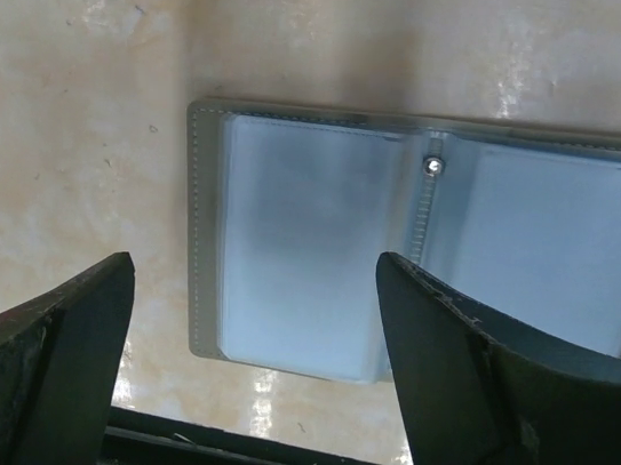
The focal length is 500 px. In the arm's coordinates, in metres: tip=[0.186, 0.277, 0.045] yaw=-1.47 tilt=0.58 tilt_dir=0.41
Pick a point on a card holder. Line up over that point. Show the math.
Card holder: at (541, 216)
Going straight down, the gripper lands at: (267, 236)
Offset right in the image ≈ 0.083 m
Offset up in the image ≈ 0.015 m
Image right, in the arm's axes = (cos(yaw), sin(yaw)) = (cos(-1.47), sin(-1.47)) = (0.101, -0.995)
Image up, in the arm's axes = (-sin(yaw), cos(yaw)) = (0.995, 0.101)
Move = offset right × image right + offset up × image up = 0.083 × (0.101, -0.995) + 0.015 × (0.995, 0.101) = (0.023, -0.081) m
Goal = tip + move = (0.186, 0.277) + (0.023, -0.081) = (0.209, 0.196) m
Length of the move = √(0.023² + (-0.081)²) = 0.084 m
Lined up to begin with (within 0.02 m)? 0.084 ≥ 0.02, so no
